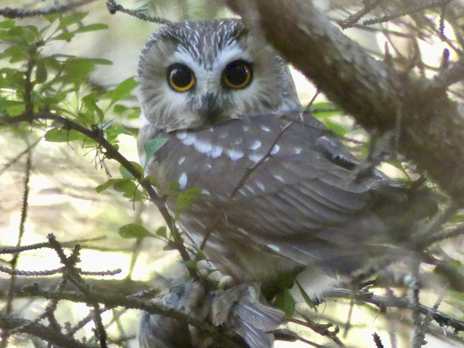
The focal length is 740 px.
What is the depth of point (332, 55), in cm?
35.6
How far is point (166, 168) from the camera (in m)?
0.40
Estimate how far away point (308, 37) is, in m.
0.35
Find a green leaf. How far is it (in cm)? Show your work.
Pixel: (133, 231)
Edge pixels: (118, 230), (154, 235)
Apparent size = √((154 − 118)² + (235 − 230)²) = 36 px
Actual size ≈ 1.5 cm
Distance = focal length × actual size ÷ apparent size = 740 × 1.5 ÷ 36 = 30.8 cm
